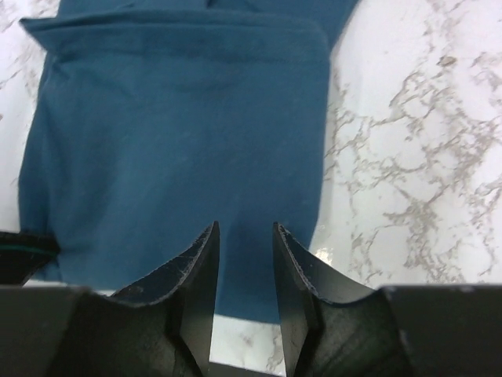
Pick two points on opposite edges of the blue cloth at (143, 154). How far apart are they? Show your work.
True span ~ 20.4 cm
Opposite edges: (25, 147), (321, 167)
Span in the image = sqrt((321 - 25)**2 + (167 - 147)**2) = 297 px
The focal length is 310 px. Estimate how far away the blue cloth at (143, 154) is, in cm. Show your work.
Depth = focal length * true span / span in the image = 310 * 20.4 / 297 = 21.3 cm
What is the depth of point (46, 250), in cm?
19.6
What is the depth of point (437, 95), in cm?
21.3
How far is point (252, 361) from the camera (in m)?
0.195
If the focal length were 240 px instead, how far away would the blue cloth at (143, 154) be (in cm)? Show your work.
Depth = focal length * true span / span in the image = 240 * 20.4 / 297 = 16.5 cm
